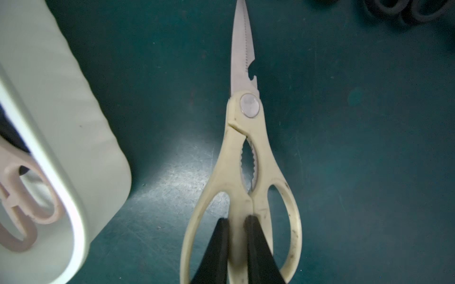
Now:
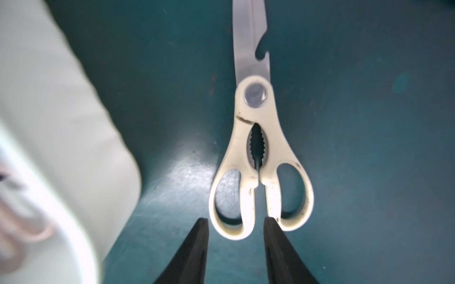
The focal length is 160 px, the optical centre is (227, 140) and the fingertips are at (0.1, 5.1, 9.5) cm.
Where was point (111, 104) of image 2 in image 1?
[107, 110]
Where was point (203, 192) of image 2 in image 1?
[185, 190]
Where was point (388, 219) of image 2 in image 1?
[361, 224]
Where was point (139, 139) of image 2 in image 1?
[131, 142]
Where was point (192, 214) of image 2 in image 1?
[176, 210]
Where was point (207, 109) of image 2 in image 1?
[188, 118]
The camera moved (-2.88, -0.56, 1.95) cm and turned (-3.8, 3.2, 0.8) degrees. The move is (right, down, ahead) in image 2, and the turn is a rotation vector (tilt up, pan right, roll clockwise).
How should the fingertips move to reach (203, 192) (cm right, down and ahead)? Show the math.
In image 1: (185, 190)
Lens distortion: small
Corrected for the turn = (185, 190) rotated by (3.8, -3.2, -0.8) degrees = (177, 180)
Disparity in x = 177 - 203 = -26 px
Pixels from centre = 177 - 227 = -50 px
Depth = (focal length * move right - pixels from centre * move ahead) / disparity = (160 * (-2.88) - (-50) * 1.95) / (-26) = (-460.8 - (-97.5)) / (-26) = -363.3 / (-26) = 14.0 cm
Right of the camera ≈ -2.2 cm
Down from the camera ≈ 4.2 cm
Offset = (right, down, depth) - fingertips = (-2.2, 4.2, 14.0) - (0.1, 5.1, 9.5) = (-2.3, -0.9, 4.5) cm
Between the fingers? no
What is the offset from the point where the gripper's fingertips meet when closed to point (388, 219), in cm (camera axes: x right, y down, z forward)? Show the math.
In image 1: (361, 224)
Lens distortion: small
Corrected for the turn = (361, 224) rotated by (3.8, -3.2, -0.8) degrees = (344, 206)
Disparity in x = 344 - 388 = -44 px
Pixels from centre = 344 - 227 = 117 px
Depth = (focal length * move right - pixels from centre * move ahead) / disparity = (160 * (-2.88) - 117 * 1.95) / (-44) = (-460.8 - 228.15) / (-44) = -688.95 / (-44) = 15.7 cm
Right of the camera ≈ 15.9 cm
Down from the camera ≈ 7.3 cm
Offset = (right, down, depth) - fingertips = (15.9, 7.3, 15.7) - (0.1, 5.1, 9.5) = (15.8, 2.2, 6.2) cm
Between the fingers? no
